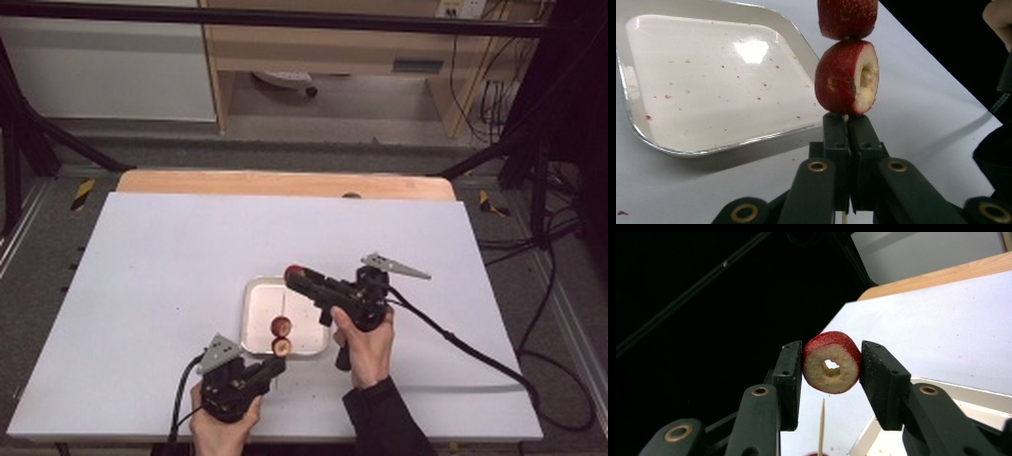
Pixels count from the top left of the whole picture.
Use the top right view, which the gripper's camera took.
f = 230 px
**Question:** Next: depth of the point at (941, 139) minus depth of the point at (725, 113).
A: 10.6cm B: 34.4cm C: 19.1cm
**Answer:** A: 10.6cm

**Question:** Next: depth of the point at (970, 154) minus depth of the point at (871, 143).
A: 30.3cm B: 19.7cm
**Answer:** B: 19.7cm

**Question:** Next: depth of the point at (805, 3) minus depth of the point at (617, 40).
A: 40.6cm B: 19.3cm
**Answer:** B: 19.3cm

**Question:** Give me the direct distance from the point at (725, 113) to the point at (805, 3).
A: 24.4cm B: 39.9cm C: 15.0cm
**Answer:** A: 24.4cm

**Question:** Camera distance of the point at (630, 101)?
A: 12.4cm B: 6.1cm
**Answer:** A: 12.4cm

